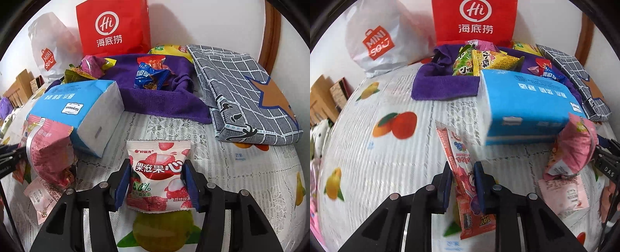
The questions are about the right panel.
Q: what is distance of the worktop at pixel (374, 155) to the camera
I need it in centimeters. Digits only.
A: 13.4
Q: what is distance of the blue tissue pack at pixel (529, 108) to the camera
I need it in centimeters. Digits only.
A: 9.8
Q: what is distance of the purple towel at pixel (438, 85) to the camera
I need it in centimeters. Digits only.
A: 16.6
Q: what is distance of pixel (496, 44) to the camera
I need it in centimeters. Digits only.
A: 26.8
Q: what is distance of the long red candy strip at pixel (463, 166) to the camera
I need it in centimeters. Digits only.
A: 10.3
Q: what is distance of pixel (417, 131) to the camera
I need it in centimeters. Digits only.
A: 15.4
